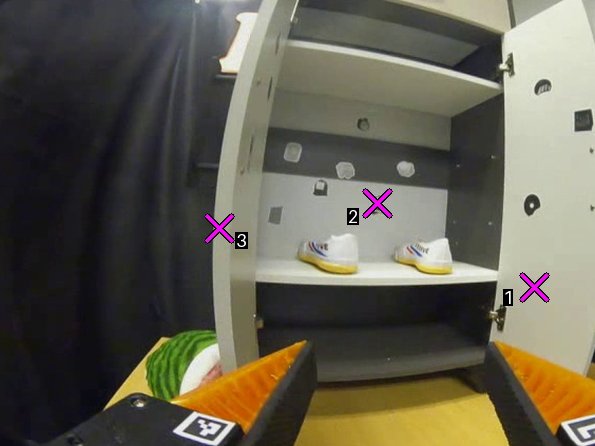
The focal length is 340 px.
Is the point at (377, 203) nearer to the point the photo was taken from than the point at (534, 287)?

no

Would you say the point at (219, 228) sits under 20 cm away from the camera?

no

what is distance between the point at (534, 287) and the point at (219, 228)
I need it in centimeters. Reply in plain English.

Estimated: 47.5 cm.

